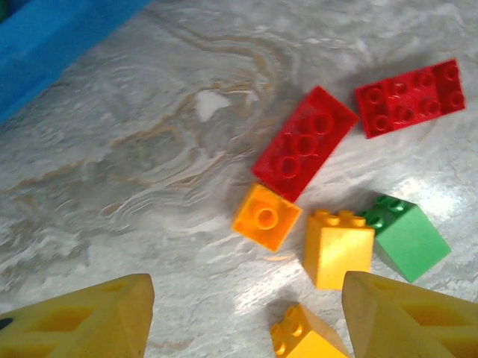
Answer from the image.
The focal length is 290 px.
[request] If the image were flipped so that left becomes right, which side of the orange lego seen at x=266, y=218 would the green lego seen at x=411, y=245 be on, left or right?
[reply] left
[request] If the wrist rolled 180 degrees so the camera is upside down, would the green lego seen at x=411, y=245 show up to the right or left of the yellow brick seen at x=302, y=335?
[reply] left
